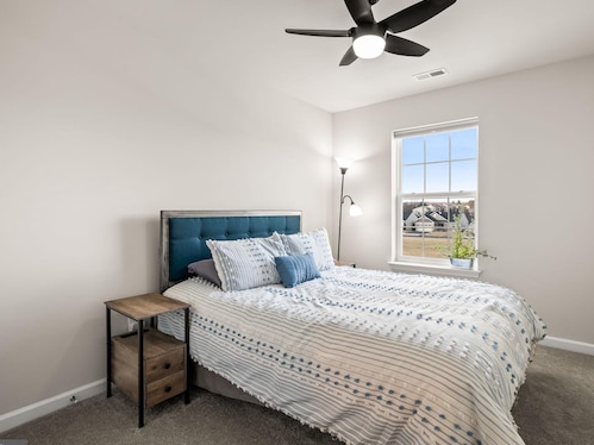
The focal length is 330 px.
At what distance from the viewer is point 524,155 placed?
301cm

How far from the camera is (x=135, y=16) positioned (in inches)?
95.6

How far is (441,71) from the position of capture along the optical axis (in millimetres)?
3076

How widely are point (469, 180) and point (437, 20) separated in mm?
1796

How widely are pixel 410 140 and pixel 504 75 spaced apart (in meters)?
1.18

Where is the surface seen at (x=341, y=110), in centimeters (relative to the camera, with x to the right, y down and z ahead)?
(61, -152, 438)

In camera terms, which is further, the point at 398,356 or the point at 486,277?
the point at 486,277

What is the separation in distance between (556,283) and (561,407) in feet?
4.16

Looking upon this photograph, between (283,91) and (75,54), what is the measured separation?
1.98 metres

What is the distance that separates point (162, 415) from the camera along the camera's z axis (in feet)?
7.11

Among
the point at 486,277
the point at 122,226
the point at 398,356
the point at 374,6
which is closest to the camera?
the point at 398,356

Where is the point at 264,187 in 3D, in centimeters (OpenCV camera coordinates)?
(-33, -39, 366)

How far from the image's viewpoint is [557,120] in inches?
111

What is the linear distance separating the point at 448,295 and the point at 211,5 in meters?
2.51

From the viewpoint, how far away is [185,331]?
2.33 m

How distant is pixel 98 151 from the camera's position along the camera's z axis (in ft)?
8.02

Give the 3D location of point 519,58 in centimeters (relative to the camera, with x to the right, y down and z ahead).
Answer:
(200, -147, 276)

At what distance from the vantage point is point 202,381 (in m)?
2.40

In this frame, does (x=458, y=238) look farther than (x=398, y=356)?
Yes

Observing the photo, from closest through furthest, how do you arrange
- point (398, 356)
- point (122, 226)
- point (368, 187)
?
point (398, 356) → point (122, 226) → point (368, 187)

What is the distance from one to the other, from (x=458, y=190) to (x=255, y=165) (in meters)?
2.26

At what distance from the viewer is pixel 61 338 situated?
232 centimetres

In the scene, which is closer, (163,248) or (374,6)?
(374,6)
